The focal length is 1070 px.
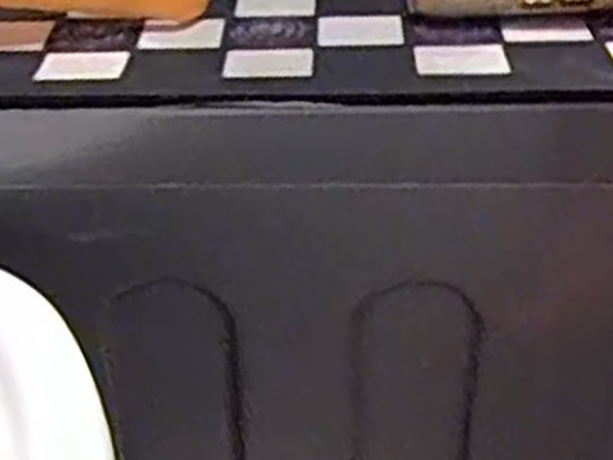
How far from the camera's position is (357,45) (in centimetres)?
40.8

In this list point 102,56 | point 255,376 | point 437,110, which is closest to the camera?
point 437,110

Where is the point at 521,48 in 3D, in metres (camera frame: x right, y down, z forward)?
(0.078, -0.066, 0.398)

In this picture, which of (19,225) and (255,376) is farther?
(255,376)

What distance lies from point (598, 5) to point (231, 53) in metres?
0.138

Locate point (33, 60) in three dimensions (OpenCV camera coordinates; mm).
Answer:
(-105, -65, 406)

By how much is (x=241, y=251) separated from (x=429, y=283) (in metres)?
0.074

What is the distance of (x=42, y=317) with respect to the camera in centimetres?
33.7

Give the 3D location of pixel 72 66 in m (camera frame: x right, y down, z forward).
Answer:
(-0.087, -0.061, 0.397)

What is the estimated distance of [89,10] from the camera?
419mm

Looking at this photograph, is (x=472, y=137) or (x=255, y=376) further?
(x=255, y=376)

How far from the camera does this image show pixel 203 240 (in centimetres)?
40.1

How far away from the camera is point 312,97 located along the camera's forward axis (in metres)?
0.367

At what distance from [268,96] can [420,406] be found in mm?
165

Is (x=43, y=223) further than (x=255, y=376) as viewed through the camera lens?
No

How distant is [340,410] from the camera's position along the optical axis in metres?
0.464

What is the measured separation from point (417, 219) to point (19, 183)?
0.148 meters

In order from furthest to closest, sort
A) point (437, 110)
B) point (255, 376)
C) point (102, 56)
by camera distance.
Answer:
point (255, 376) → point (102, 56) → point (437, 110)

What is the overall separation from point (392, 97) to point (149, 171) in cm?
9.0

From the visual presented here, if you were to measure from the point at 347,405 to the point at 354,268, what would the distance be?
0.262 feet

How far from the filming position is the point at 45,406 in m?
0.327

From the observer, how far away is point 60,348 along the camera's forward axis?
0.327 meters

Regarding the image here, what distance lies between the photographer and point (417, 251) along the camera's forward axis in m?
0.406
